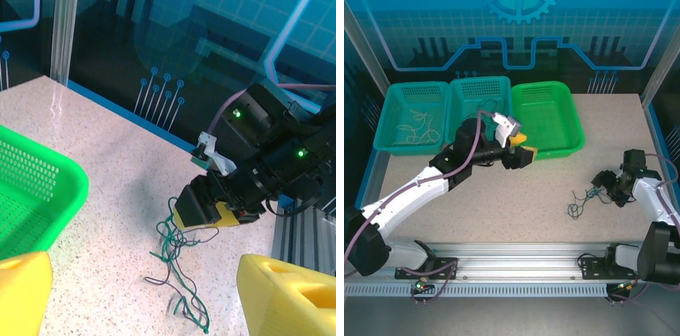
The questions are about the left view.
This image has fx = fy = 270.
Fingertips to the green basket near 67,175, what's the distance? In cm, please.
32.8
